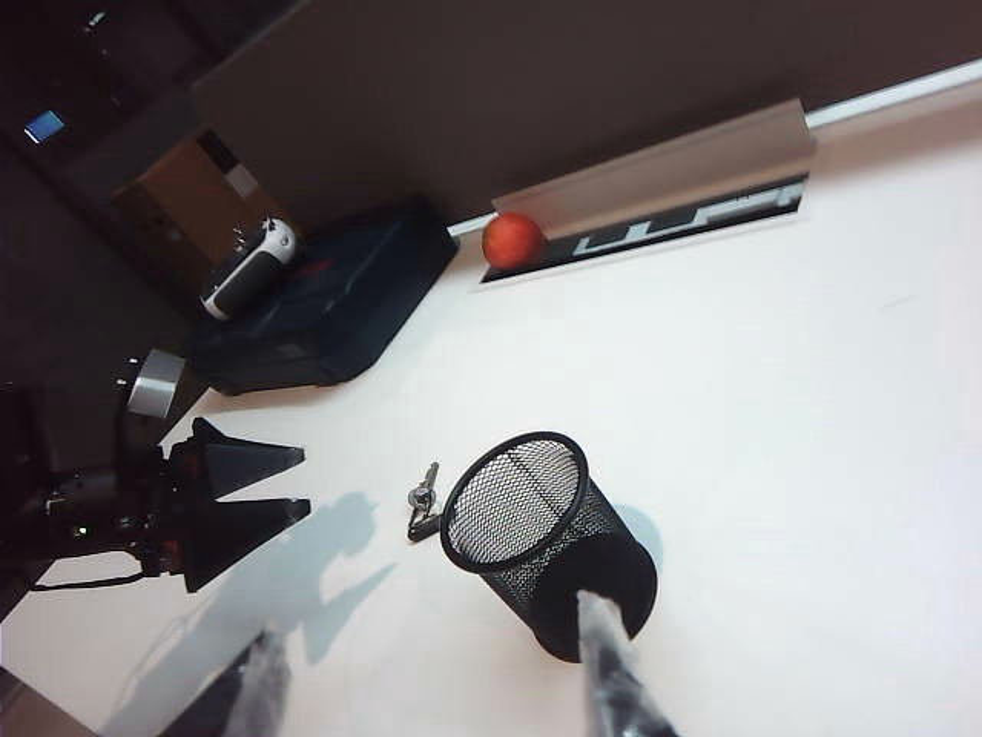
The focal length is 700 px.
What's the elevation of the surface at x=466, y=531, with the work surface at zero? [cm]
8.7
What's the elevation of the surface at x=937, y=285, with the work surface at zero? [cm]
0.0
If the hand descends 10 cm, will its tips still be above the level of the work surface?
Yes
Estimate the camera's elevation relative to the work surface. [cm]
33.4
